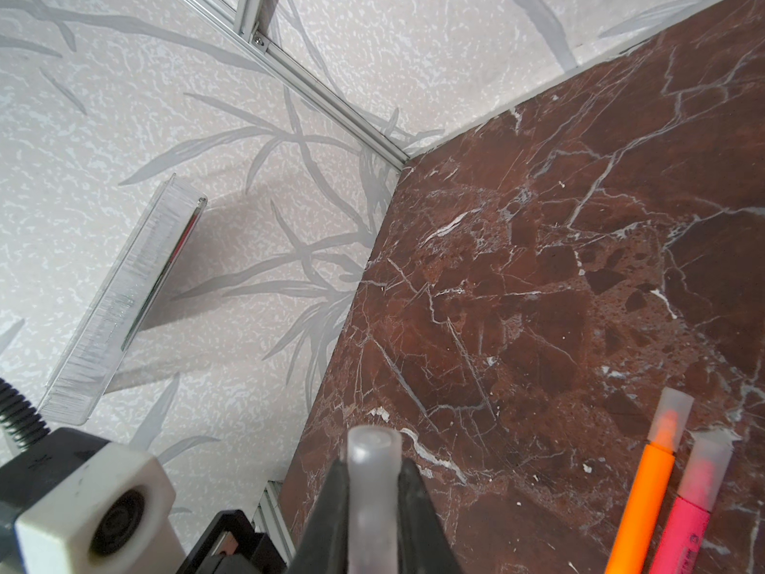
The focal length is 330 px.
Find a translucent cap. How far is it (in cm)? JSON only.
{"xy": [675, 403], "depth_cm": 21.4}
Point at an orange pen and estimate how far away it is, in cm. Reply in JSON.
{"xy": [646, 496], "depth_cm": 21.0}
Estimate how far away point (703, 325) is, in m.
0.23
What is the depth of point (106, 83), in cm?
53.1
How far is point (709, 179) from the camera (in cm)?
25.7
